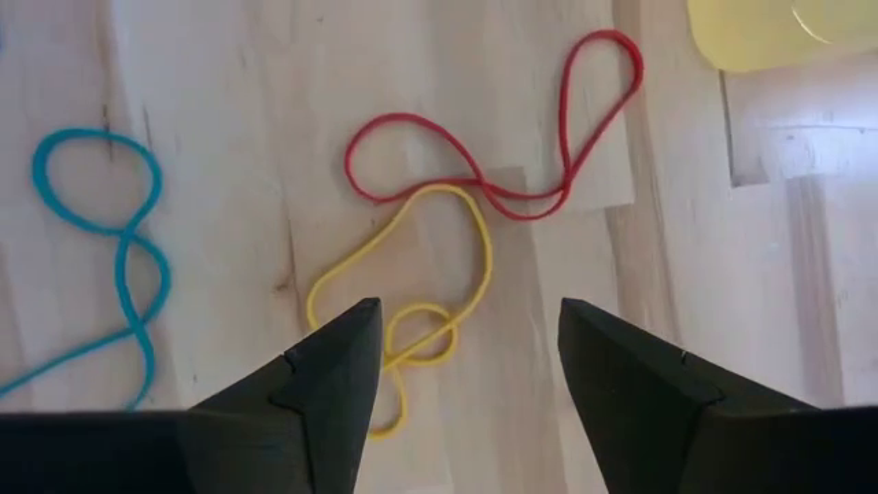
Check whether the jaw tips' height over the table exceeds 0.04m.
Yes.
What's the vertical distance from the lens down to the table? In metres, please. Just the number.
0.163
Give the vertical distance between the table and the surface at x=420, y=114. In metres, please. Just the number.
0.000
